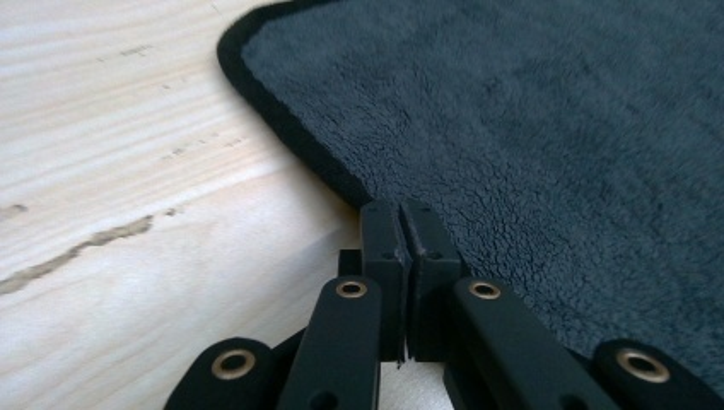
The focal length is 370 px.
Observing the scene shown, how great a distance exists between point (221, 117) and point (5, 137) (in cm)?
7.0

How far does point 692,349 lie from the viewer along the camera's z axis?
0.103 metres

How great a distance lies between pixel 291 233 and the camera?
12.4cm

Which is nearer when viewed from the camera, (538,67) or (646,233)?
(646,233)

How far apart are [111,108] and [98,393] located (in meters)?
0.100

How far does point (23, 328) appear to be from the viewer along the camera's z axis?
0.322ft

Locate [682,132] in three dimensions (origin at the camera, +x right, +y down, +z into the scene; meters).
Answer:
(0.155, -0.035, 0.178)

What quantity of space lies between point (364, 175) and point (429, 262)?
0.054m

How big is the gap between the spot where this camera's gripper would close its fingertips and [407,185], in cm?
2.0

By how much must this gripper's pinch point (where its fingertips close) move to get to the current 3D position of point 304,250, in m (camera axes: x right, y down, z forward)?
(-0.028, 0.007, 0.008)

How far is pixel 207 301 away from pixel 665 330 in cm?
13.3

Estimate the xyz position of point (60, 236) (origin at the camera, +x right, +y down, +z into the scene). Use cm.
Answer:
(-9.2, 1.0, 11.2)

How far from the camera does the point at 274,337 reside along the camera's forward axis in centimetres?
10.7

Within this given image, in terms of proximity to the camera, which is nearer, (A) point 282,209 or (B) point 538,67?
(A) point 282,209

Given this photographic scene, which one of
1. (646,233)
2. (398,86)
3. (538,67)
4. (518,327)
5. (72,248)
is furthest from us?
(538,67)

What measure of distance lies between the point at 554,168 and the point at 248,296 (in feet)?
0.419

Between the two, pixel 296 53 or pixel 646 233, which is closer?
pixel 646 233

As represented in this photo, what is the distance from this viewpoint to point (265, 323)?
0.355ft

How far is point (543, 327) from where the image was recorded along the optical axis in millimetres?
61

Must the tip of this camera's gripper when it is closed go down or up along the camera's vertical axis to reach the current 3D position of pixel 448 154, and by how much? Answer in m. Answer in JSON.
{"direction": "up", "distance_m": 0.027}

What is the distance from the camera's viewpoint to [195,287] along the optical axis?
0.362 feet

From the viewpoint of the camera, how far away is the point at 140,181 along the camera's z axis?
12.5 cm

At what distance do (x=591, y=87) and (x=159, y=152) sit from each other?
201mm

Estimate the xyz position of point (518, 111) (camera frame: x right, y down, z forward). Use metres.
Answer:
(0.071, -0.043, 0.169)

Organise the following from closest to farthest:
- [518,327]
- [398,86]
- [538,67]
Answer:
[518,327], [398,86], [538,67]

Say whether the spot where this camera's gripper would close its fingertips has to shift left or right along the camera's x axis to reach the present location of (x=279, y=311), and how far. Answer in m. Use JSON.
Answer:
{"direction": "left", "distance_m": 0.034}

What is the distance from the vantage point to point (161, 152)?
13.2cm
